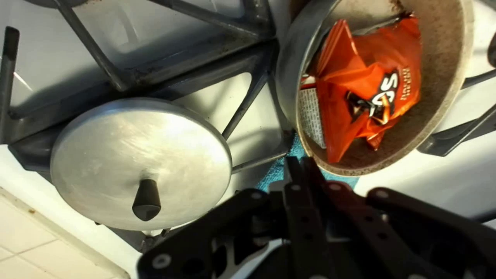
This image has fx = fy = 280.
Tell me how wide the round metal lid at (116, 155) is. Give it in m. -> 0.149
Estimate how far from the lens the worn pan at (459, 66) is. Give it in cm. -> 23.7
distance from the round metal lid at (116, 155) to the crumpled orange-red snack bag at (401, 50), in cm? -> 23.4
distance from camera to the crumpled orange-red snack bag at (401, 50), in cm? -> 20.6
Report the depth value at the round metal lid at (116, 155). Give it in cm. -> 23.5
